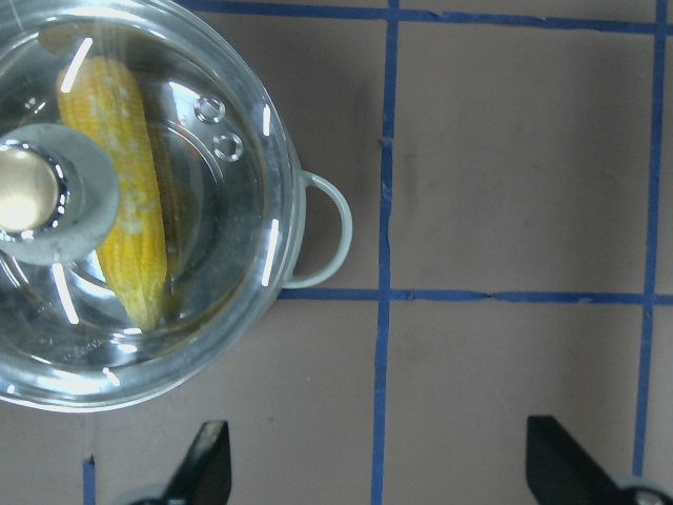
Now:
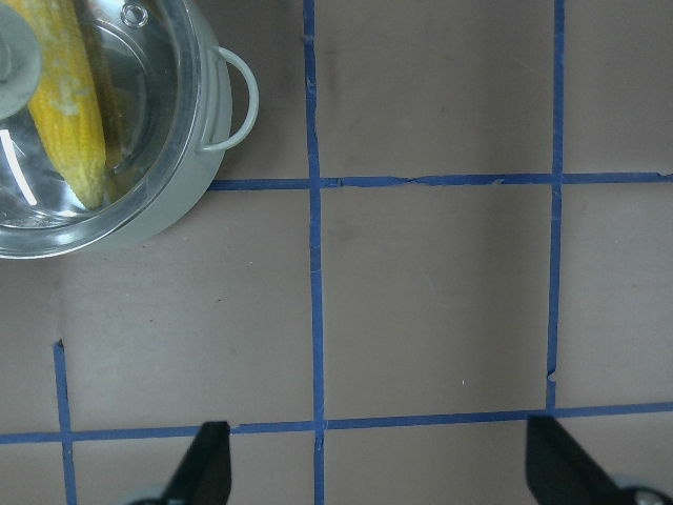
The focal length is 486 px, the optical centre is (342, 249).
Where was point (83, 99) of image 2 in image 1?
[148, 214]
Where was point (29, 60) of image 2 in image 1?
[106, 199]
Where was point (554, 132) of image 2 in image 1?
[647, 249]
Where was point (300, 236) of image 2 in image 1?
[365, 352]
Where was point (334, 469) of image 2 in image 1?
out of view
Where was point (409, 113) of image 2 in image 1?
[491, 223]
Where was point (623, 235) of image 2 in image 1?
out of view
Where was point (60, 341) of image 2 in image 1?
[92, 458]
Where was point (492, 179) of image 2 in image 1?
[578, 297]
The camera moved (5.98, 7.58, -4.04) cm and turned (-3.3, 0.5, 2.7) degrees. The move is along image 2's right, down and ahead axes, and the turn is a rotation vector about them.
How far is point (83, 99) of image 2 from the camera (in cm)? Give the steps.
In image 1: (148, 214)
Lens distortion: small
With the camera's turn undone = (148, 214) rotated by (3.3, -0.5, -2.7) degrees = (140, 195)
Shift in y = 195 - 99 = 96 px
Pixels from centre = 195 - 249 = -54 px
Depth = (focal length × move down - pixels from centre × move ahead) / shift = (486 × 7.58 - (-54) × (-4.04)) / 96 = (3683.88 - 218.16) / 96 = 3465.72 / 96 = 36.1 cm
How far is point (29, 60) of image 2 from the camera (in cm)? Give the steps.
In image 1: (106, 199)
Lens distortion: small
With the camera's turn undone = (106, 199) rotated by (3.3, -0.5, -2.7) degrees = (96, 182)
Shift in y = 182 - 60 = 122 px
Pixels from centre = 182 - 249 = -67 px
Depth = (focal length × move down - pixels from centre × move ahead) / shift = (486 × 7.58 - (-67) × (-4.04)) / 122 = (3683.88 - 270.68) / 122 = 3413.2 / 122 = 28.0 cm
